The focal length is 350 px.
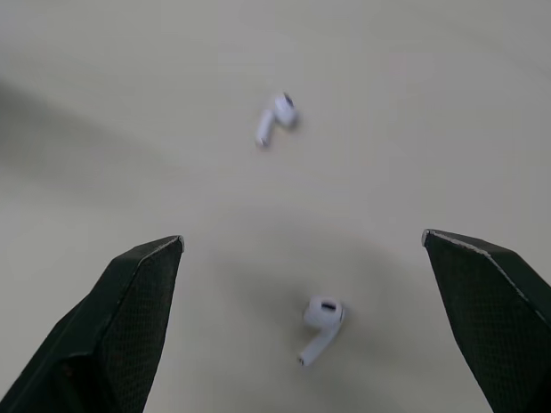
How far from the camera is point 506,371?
0.216 feet

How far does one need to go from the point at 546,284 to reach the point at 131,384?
0.082m

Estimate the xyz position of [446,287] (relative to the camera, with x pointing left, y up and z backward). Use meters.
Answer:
(-0.045, -0.021, -0.090)

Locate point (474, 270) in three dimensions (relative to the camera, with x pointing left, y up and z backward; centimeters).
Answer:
(-4.4, -1.4, -7.7)

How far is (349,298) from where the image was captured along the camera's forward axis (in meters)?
0.152

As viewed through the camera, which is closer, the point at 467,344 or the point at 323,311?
the point at 467,344

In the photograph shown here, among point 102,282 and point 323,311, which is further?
point 323,311

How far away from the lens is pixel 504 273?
67 mm

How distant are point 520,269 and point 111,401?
0.081 metres

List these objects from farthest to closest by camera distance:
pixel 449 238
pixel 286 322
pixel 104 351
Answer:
pixel 286 322 > pixel 449 238 > pixel 104 351

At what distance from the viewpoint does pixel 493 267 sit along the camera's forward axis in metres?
0.070

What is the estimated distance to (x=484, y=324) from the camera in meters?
0.073

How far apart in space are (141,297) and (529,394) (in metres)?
0.075

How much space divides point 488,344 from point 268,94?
0.533ft

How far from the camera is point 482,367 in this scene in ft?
0.241

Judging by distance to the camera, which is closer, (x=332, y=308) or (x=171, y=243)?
(x=171, y=243)

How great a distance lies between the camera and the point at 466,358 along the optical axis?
0.261ft

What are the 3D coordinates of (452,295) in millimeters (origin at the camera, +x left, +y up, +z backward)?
(-45, -22, -87)

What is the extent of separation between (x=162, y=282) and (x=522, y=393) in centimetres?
7.8

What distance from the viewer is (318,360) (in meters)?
0.144

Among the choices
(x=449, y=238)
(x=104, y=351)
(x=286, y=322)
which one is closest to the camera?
(x=104, y=351)

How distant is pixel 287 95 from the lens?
19.5 centimetres
